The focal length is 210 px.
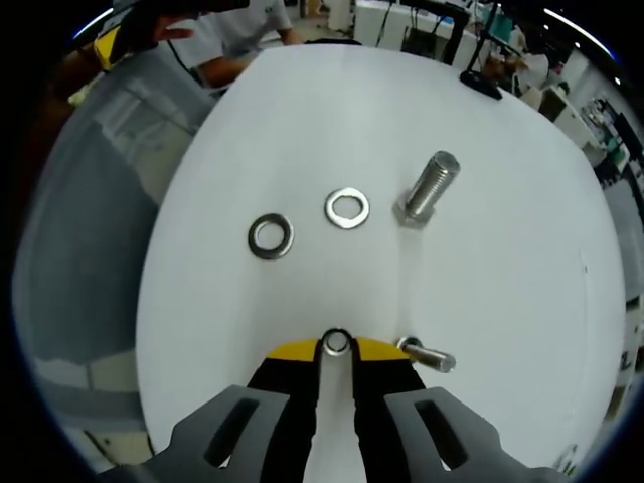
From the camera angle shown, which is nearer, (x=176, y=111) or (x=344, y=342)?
(x=344, y=342)

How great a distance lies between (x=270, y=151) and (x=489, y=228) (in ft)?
0.724

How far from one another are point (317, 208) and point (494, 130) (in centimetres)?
30.2

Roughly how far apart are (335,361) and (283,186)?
5.51 inches

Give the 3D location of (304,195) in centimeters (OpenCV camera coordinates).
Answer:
(-2.1, -4.0, 16.7)

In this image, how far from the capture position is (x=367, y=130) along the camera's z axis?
195 millimetres

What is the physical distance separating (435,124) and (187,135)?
1.100 feet

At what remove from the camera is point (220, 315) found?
5.33 inches

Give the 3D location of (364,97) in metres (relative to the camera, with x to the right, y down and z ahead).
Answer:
(0.043, -0.186, 0.218)

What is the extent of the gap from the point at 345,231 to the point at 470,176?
149 millimetres

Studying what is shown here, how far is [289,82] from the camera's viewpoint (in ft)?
0.772

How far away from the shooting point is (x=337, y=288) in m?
0.143

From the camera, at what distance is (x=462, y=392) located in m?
0.112

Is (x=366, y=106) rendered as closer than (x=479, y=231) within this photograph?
No

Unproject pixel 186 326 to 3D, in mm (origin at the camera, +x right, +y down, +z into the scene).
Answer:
(-113, 64, 131)

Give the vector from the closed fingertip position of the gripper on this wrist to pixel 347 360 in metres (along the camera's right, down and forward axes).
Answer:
(0.008, 0.014, 0.000)

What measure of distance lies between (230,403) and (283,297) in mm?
94

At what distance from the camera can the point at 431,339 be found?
0.423 feet

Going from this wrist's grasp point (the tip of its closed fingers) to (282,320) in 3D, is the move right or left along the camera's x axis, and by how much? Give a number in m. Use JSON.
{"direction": "left", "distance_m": 0.036}

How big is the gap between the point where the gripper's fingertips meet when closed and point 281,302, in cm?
4.6

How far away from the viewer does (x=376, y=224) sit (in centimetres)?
15.8

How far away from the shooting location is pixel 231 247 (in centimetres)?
15.3

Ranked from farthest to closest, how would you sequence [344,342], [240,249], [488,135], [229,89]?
[229,89] → [488,135] → [240,249] → [344,342]

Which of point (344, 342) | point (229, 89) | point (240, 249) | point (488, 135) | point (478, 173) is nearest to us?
point (344, 342)

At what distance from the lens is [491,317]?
5.19 inches

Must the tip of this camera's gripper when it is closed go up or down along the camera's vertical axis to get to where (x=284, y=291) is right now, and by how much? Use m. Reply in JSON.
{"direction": "up", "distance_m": 0.030}
